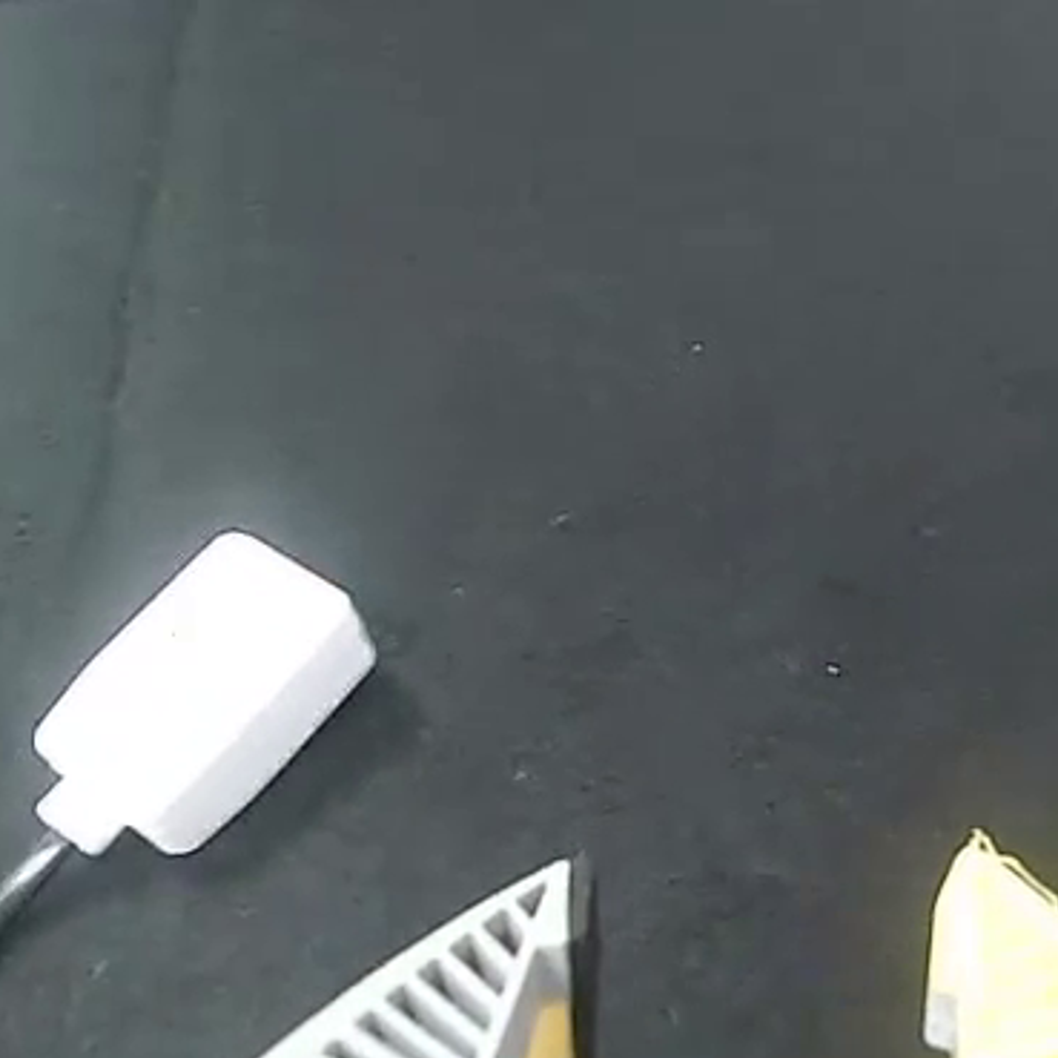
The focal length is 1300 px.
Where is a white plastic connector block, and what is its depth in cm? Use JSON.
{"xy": [236, 660], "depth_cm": 22.0}
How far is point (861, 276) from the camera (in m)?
0.315
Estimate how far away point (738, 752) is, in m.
0.234
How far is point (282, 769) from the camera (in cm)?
23.3
